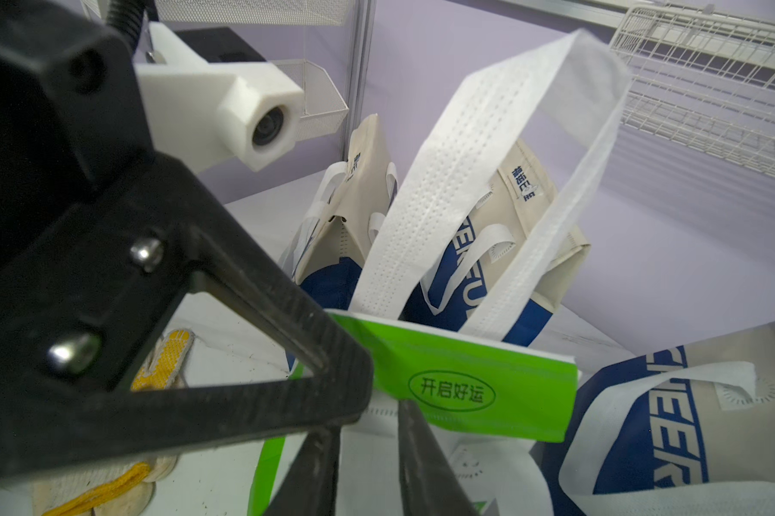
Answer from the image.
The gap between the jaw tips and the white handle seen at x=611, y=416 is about 280 millimetres.
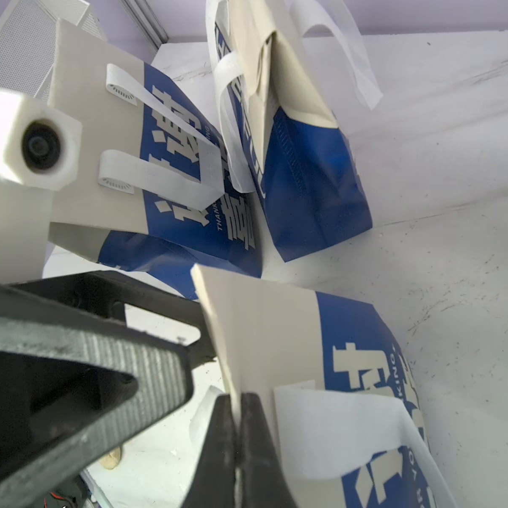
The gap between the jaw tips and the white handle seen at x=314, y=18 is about 190 millimetres.
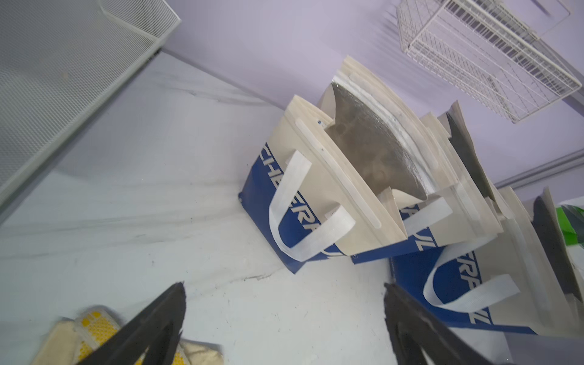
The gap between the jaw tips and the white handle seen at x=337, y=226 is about 155 millimetres.
